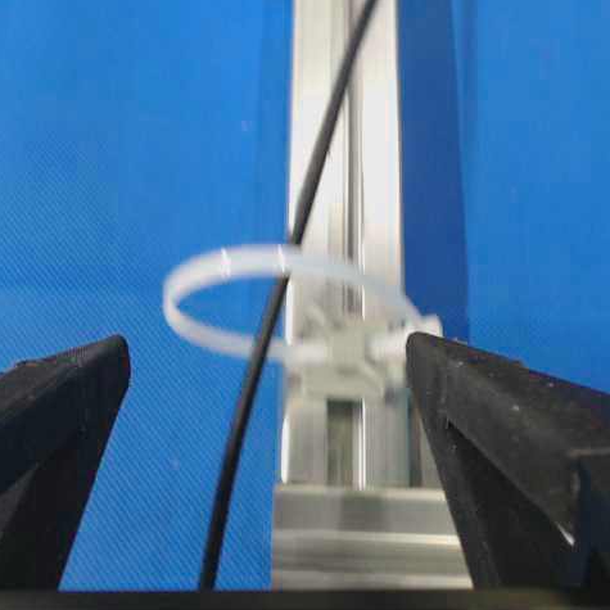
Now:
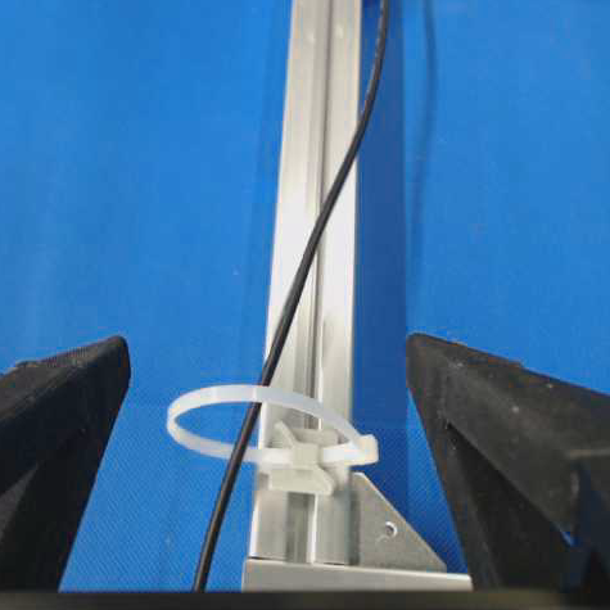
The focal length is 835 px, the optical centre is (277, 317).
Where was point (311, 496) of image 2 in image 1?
[357, 400]
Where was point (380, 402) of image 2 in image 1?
[434, 278]
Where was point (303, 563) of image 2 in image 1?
[350, 486]
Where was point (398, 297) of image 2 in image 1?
[450, 146]
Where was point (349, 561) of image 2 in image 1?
[410, 482]
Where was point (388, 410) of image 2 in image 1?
[445, 287]
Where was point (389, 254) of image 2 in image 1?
[436, 93]
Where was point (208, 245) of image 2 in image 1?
[207, 93]
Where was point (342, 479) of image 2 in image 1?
[396, 377]
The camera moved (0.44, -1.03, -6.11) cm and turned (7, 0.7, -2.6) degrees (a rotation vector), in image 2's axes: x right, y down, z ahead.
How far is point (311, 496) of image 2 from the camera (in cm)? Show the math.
Match in image 1: (357, 400)
Lens distortion: small
Without the rotation = (357, 400) rotated by (-7, -0.7, 2.6) degrees = (342, 508)
Parallax in x = 342 − 311 = 31 px
Pixels from centre = 342 − 277 = 65 px
Depth = (focal length × move right − pixels from centre × move ahead) ÷ parallax = (835 × 0.44 − 65 × (-6.11)) ÷ 31 = (367.4 − (-397.15)) ÷ 31 = 764.55 ÷ 31 = 24.7 cm
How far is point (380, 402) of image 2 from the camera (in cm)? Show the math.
Match in image 1: (434, 278)
Lens distortion: small
Without the rotation = (434, 278) rotated by (-7, -0.7, 2.6) degrees = (423, 387)
Parallax in x = 423 − 380 = 43 px
Pixels from centre = 423 − 277 = 146 px
Depth = (focal length × move right − pixels from centre × move ahead) ÷ parallax = (835 × 0.44 − 146 × (-6.11)) ÷ 43 = (367.4 − (-892.06)) ÷ 43 = 1259.46 ÷ 43 = 29.3 cm
